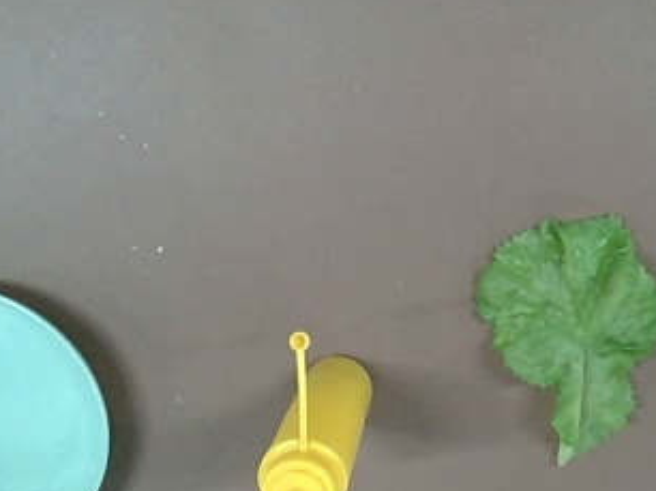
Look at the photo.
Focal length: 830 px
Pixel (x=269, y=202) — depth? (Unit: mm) 553mm.
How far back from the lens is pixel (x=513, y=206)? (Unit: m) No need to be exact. Approximately 0.53m.
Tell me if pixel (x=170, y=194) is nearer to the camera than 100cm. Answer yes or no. yes
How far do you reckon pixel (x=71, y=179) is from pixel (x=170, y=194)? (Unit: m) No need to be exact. Just about 0.07m.
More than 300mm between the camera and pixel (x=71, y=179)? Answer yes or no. yes
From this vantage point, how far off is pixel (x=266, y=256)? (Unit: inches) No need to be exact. Depth: 22in.
